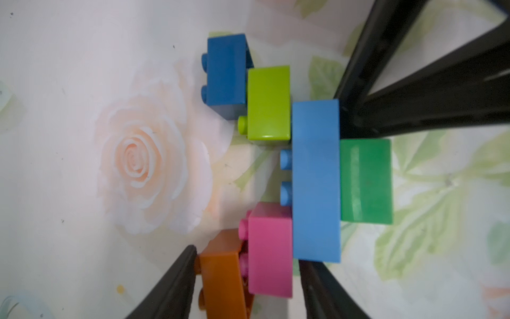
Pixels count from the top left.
Please, the length of the dark-green brick in cm? Number only.

3.2

